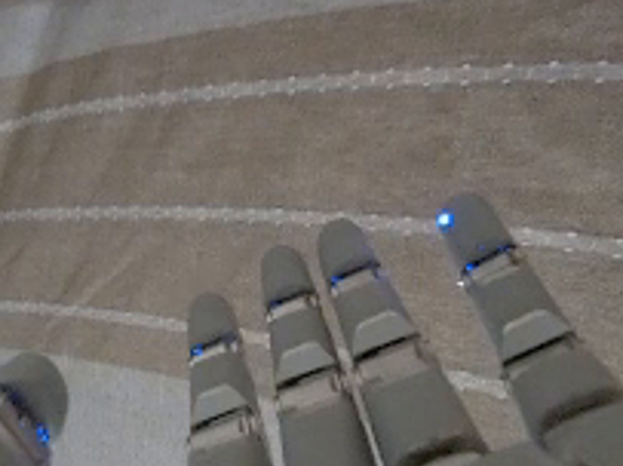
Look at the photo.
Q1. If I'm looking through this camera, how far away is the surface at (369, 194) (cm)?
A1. Around 59.8 cm.

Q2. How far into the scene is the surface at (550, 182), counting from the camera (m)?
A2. Around 0.534 m.

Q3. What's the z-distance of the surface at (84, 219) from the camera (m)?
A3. Around 0.764 m.

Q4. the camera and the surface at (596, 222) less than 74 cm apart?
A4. Yes.

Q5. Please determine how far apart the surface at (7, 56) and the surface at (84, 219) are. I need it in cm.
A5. Around 22.8 cm.

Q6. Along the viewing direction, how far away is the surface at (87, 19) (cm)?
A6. Around 75.6 cm.

